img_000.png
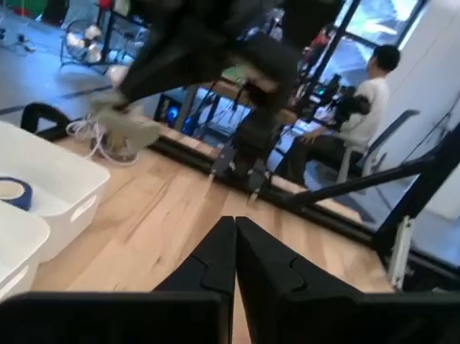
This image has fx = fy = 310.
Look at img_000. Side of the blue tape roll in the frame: left.
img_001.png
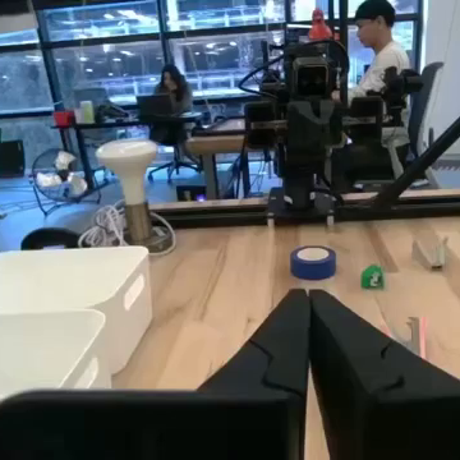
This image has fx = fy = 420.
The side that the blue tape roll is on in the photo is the right.
